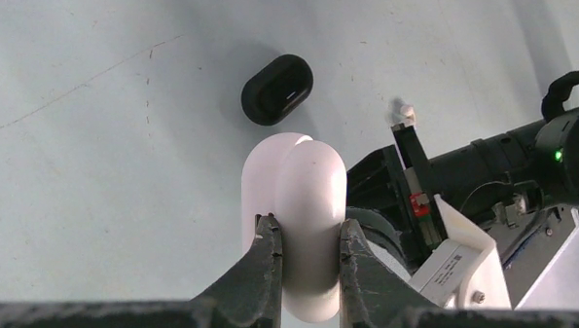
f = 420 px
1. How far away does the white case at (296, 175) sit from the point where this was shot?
133 mm.
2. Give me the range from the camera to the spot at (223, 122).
327 mm.
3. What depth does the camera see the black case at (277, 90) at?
326 mm.
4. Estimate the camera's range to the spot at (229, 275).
95 mm.
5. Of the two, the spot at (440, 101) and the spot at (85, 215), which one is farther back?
The spot at (440, 101).
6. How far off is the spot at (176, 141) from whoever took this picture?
310 mm.
